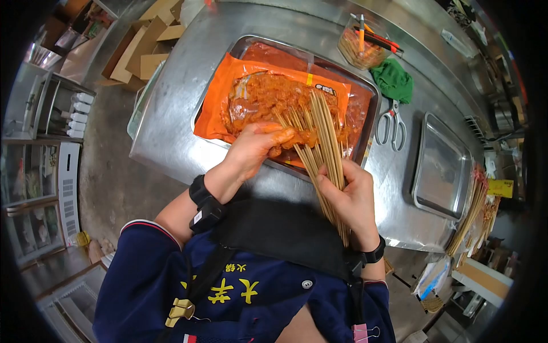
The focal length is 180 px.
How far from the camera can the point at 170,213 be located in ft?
0.894

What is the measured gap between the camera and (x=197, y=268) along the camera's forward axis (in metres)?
0.162

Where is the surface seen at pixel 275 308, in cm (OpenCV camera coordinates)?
(0.6, 10.7, 10.5)

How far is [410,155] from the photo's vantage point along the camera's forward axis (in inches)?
15.33

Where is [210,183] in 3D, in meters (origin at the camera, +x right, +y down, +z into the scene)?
(-0.087, 0.021, 0.256)

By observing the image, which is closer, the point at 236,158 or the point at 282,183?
the point at 236,158

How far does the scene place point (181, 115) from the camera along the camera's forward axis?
0.392m

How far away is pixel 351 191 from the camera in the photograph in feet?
0.715

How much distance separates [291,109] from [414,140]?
39.4 cm

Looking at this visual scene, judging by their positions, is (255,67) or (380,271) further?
(255,67)

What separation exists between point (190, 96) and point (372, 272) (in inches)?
22.24

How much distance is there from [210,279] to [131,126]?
2.628 feet

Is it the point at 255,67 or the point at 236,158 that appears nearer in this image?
the point at 236,158

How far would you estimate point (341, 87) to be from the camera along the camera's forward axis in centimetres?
34.1

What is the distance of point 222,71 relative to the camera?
13.76 inches

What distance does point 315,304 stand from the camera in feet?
0.435

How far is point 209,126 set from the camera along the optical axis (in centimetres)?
34.8

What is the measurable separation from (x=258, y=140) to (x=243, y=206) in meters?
0.103

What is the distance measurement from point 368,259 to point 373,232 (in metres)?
0.061

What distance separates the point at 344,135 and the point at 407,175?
271mm

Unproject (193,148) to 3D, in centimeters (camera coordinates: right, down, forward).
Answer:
(-17.7, -5.1, 39.4)
